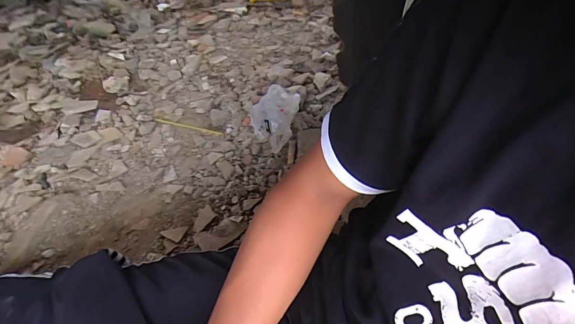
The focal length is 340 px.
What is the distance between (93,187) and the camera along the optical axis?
841 mm

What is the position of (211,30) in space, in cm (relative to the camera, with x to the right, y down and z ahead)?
(-29.1, -50.3, 129.8)

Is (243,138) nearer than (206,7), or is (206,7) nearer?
(243,138)

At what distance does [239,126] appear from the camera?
0.97m

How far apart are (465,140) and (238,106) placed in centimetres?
86.5

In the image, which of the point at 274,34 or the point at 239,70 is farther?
the point at 274,34

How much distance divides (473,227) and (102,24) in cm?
151.8

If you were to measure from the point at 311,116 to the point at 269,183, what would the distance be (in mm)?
279

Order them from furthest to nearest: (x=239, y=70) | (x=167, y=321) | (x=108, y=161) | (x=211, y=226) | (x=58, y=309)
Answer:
1. (x=239, y=70)
2. (x=108, y=161)
3. (x=211, y=226)
4. (x=58, y=309)
5. (x=167, y=321)

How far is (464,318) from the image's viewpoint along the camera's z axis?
25.3 centimetres

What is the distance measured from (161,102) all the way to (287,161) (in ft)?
1.64

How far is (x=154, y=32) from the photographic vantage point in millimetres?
1349

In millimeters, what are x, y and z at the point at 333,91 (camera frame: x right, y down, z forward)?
(141, -217, 1044)

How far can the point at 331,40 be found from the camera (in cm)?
121.3

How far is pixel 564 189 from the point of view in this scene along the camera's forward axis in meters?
0.17

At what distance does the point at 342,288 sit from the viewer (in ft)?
1.10

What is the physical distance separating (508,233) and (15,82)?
148.6 cm

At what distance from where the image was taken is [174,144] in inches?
36.84

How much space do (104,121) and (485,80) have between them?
1.07 meters

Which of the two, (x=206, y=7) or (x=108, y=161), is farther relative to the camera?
(x=206, y=7)

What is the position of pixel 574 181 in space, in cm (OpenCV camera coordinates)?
(14.0, 1.0, 16.5)

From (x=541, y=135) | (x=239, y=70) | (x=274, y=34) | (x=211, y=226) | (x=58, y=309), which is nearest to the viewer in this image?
(x=541, y=135)

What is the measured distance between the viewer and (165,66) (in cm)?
117.7
